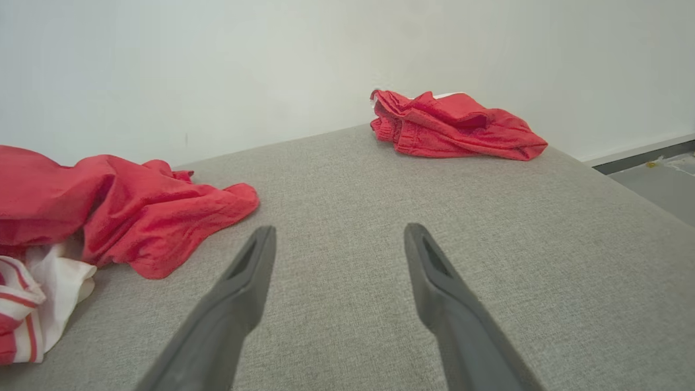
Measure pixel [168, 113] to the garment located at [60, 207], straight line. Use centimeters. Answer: 41.1
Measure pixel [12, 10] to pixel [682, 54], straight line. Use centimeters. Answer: 130.7
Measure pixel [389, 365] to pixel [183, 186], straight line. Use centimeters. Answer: 22.9
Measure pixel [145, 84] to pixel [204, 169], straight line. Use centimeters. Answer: 25.9
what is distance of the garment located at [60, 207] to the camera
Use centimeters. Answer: 22.2
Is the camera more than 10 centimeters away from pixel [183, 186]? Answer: Yes
